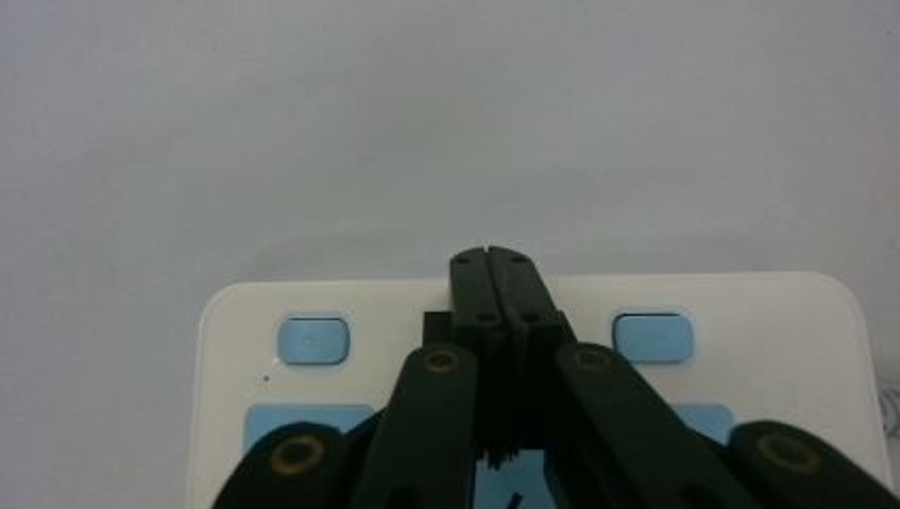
> Could you tell me whether the blue switch at (313, 338) would fit into a gap 2.4 cm wide? (yes/no)
yes
> Tell me the distance between the camera and the blue switch at (313, 338). I need it in cm.
Looking through the camera, the blue switch at (313, 338) is about 11.8 cm away.
> Please, the length of the blue switch at (313, 338) (cm)?
The true length of the blue switch at (313, 338), not its pixel size, is 1.8 cm.
